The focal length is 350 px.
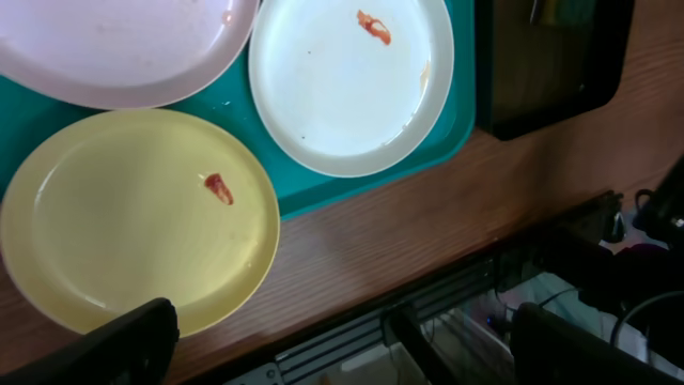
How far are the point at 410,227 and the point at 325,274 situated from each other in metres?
0.112

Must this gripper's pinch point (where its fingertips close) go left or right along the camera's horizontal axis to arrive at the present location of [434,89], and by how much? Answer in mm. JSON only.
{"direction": "right", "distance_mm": 90}

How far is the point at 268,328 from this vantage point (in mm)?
376

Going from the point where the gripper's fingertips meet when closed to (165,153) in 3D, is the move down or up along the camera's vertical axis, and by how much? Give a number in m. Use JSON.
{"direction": "up", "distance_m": 0.065}

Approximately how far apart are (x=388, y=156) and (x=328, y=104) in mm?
79

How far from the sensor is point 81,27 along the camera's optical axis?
224mm

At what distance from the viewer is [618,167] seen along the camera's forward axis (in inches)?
20.62

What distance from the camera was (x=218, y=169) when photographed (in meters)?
0.285

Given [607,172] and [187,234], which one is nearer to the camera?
[187,234]

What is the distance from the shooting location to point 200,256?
0.301 m

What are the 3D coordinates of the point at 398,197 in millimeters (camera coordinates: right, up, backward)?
(59, -4, -381)

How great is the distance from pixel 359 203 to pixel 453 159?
122 millimetres

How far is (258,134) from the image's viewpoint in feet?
0.975

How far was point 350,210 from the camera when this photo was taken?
36.2cm

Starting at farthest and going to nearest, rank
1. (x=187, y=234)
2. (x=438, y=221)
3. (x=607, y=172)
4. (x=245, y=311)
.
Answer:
(x=607, y=172) > (x=438, y=221) > (x=245, y=311) > (x=187, y=234)

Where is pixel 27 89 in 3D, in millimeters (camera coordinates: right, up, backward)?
(-209, 69, -227)

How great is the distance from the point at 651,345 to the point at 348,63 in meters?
0.404

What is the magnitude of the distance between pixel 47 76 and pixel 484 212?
1.448ft

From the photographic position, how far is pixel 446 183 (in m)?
0.402

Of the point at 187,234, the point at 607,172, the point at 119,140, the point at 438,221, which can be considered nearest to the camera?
the point at 119,140

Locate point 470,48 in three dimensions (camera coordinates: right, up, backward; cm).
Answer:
(12.5, 14.3, -33.9)

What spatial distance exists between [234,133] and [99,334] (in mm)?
237

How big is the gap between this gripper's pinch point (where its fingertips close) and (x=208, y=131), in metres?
0.217

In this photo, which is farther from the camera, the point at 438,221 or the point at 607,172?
the point at 607,172

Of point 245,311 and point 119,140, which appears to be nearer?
point 119,140

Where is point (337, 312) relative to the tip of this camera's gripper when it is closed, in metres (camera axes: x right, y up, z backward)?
(-0.007, -0.106, -0.311)

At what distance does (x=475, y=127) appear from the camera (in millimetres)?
388
